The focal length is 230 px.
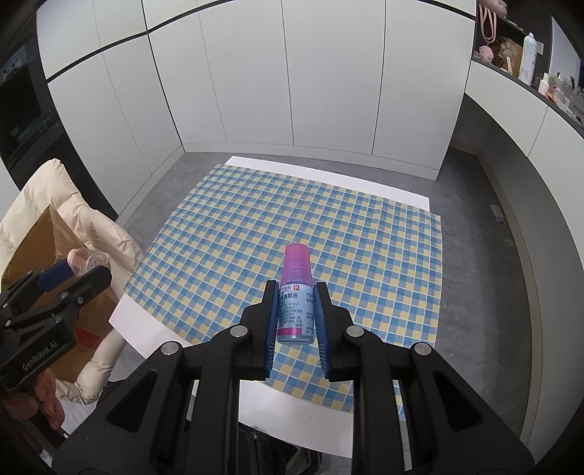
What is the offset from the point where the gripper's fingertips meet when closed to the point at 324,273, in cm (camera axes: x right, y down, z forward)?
(5.9, 3.3, 23.5)

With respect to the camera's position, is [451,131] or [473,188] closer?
[451,131]

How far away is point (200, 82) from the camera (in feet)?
3.344

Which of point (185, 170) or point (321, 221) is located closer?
point (321, 221)

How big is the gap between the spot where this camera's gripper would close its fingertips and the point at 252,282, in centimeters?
24.6

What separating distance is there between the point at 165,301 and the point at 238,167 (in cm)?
37.7

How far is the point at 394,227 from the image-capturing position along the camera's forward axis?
1.335 feet

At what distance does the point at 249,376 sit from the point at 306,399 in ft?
0.844

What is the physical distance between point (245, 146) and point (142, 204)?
799 millimetres

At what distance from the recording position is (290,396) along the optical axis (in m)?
0.249

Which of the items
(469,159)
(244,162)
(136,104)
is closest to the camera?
(244,162)

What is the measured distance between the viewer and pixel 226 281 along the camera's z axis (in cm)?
36.8

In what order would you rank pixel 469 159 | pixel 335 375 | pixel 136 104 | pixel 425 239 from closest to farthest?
pixel 335 375
pixel 425 239
pixel 136 104
pixel 469 159

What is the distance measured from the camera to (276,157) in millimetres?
1344

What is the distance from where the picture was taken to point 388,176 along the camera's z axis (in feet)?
3.888

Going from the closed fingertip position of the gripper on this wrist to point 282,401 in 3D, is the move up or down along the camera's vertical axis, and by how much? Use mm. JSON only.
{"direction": "down", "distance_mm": 200}

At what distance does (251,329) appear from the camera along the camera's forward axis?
0.082 m

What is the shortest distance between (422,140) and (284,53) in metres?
0.833

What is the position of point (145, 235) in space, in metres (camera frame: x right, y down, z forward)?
(-0.826, 0.024, 1.096)

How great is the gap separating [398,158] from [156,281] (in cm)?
126.1

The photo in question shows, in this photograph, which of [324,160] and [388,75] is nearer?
[388,75]

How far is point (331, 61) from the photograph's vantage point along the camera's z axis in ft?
2.601

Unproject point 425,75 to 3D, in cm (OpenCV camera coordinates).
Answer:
(62.6, -71.2, 68.3)

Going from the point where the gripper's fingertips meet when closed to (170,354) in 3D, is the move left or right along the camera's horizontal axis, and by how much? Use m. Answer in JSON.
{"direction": "left", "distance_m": 0.042}

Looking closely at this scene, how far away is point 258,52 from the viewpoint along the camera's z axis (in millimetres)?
828

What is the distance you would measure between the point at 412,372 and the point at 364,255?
1.094 feet

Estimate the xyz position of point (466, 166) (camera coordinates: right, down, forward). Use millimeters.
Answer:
(1354, -493, 1238)
